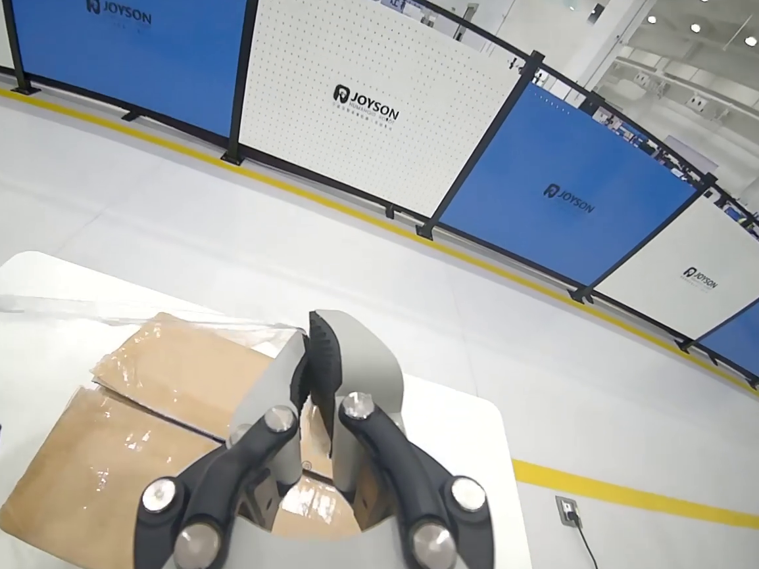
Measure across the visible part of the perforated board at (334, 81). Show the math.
Real size ≈ 146.1 cm
Edges: (252, 49), (479, 138)
Size in the image = √((479 - 252)² + (138 - 49)²) = 244 px
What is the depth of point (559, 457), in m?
1.445
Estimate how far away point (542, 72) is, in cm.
176.2
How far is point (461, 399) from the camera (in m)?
0.641
